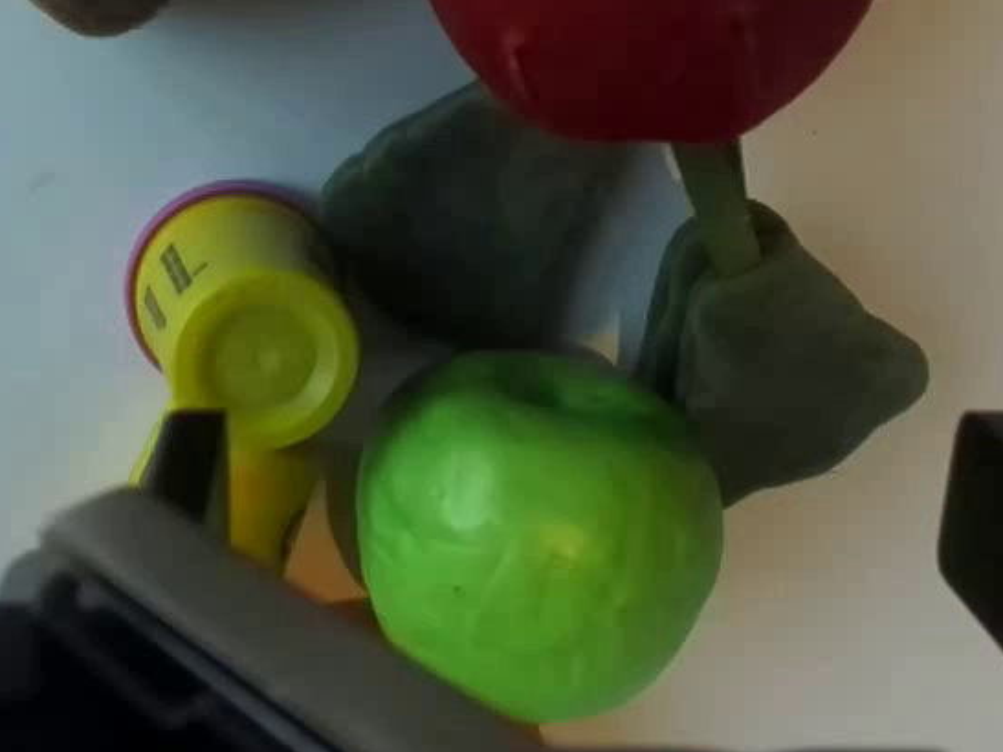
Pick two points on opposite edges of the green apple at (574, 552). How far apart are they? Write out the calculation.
Real size ≈ 7.3 cm
Edges: (381, 424), (691, 630)
Apparent size = √((691 - 381)² + (630 - 424)²) = 372 px
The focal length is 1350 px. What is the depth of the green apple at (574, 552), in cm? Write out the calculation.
Distance = focal length · real size / apparent size = 1350 · 7.3 / 372 = 26.5 cm
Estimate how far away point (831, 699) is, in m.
0.378
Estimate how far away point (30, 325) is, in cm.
30.8
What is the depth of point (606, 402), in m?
0.272
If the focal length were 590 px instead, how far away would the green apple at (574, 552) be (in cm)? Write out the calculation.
Distance = focal length · real size / apparent size = 590 · 7.3 / 372 = 11.6 cm
